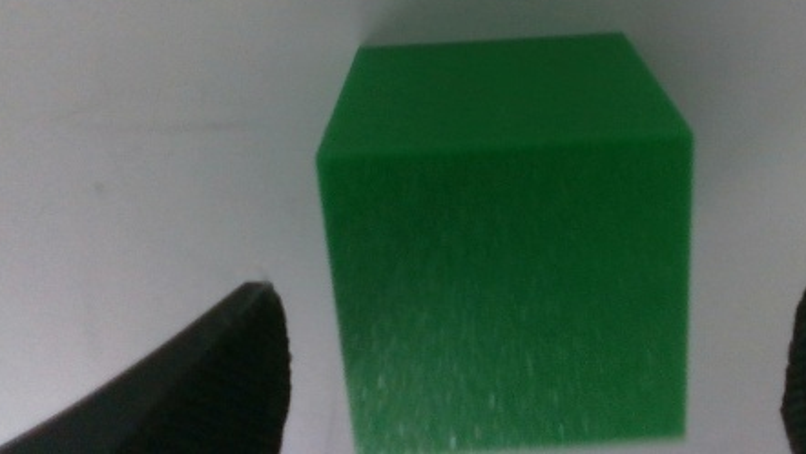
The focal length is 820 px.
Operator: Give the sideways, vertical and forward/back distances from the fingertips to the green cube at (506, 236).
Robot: left: 0.4 cm, up: 2.2 cm, back: 0.7 cm
